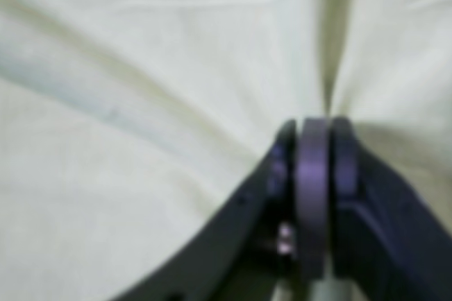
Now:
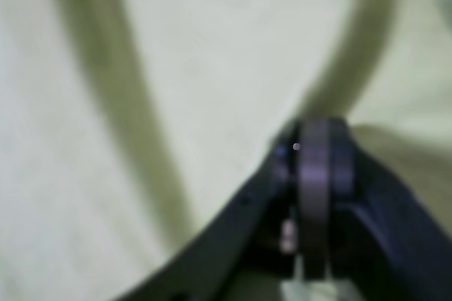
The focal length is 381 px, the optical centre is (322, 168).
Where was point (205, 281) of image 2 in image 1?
on the gripper
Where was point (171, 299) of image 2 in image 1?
on the gripper
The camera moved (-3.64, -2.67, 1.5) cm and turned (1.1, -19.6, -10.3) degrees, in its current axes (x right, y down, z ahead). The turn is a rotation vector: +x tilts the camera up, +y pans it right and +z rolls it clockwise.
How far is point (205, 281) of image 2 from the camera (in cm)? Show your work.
Same point in image 1: it moves with the camera, so can't triangulate
Depth by eye ≈ 6.2 cm
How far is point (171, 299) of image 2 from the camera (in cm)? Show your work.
Same point in image 1: it moves with the camera, so can't triangulate
Depth by eye ≈ 5.9 cm
